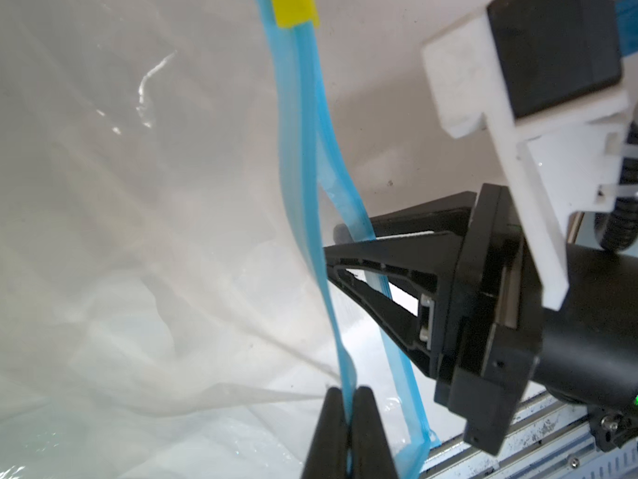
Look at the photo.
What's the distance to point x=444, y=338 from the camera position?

4.9in

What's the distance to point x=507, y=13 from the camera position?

2.9in

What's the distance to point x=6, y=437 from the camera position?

9.0in

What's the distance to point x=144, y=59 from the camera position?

7.8in

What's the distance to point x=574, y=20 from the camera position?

2.6in

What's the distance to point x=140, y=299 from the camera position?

8.8in

